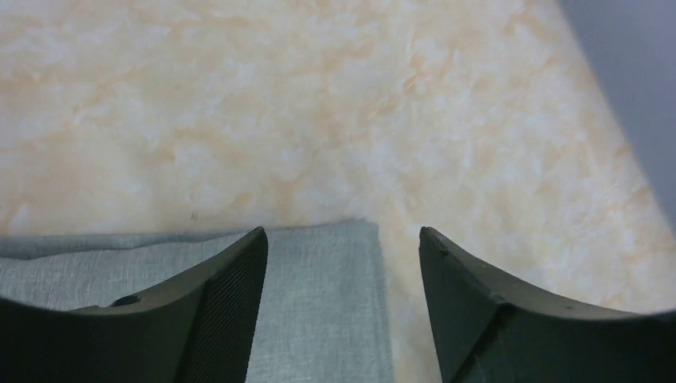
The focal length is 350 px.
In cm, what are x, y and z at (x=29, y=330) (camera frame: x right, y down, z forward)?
(-3.9, 1.7, 4.3)

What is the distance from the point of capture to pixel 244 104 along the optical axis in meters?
0.250

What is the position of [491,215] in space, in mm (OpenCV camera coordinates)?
(132, 22, 308)

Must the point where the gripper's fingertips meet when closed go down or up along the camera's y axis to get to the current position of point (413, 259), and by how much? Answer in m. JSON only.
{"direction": "down", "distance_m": 0.035}

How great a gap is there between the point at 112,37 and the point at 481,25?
1.053 feet

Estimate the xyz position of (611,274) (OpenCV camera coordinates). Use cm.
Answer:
(27.2, 8.5, 34.6)

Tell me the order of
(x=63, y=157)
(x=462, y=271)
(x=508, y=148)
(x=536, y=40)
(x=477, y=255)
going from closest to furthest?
(x=462, y=271)
(x=63, y=157)
(x=477, y=255)
(x=508, y=148)
(x=536, y=40)

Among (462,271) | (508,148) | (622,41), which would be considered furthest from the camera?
(622,41)

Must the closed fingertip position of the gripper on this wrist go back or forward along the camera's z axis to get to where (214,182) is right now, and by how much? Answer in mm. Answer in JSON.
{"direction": "forward", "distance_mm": 86}

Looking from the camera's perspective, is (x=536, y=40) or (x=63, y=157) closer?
(x=63, y=157)

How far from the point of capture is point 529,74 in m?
0.354

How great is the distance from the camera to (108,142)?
0.712ft

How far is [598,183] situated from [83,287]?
45.8cm

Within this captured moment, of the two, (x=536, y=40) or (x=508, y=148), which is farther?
(x=536, y=40)

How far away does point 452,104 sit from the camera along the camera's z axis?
31.3 cm

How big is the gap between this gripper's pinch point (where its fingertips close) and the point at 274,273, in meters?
0.108

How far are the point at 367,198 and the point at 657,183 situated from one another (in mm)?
364

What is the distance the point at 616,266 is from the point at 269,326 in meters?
0.352

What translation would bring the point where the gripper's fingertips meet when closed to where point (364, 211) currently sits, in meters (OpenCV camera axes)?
(0.016, -0.004, 0.119)

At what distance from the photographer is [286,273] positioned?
24.0 centimetres

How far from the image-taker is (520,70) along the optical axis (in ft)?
1.151

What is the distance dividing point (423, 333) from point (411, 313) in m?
0.018

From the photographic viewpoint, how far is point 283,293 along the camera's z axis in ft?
0.779

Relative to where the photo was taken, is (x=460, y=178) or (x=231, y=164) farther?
(x=460, y=178)

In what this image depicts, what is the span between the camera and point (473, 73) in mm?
329

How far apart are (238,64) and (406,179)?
0.158 m

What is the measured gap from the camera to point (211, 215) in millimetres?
231
